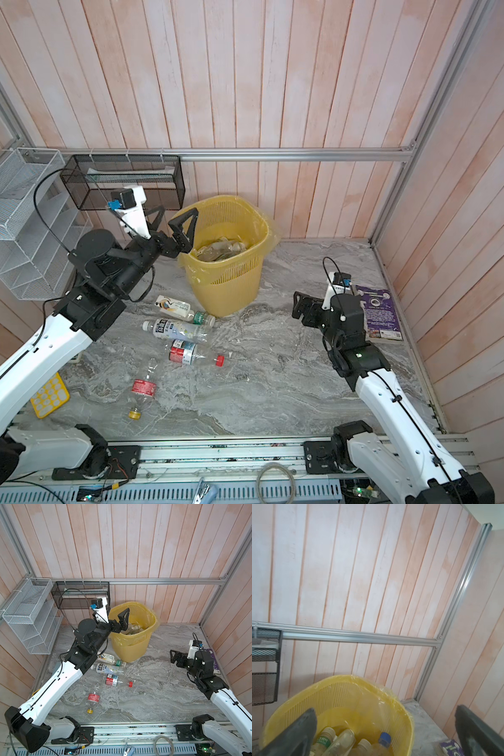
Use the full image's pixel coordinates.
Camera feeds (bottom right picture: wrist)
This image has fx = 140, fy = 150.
How far forward is the bin located at (345, 693), measured from the fingertips along where the gripper points in millimeters? Roughly is fine. Tell me briefly.
Answer:
Around 239 millimetres to go.
Which side would I find the bin located at (345, 693) on relative to my fingers, left or right? Tell me briefly.
Answer:
Left!
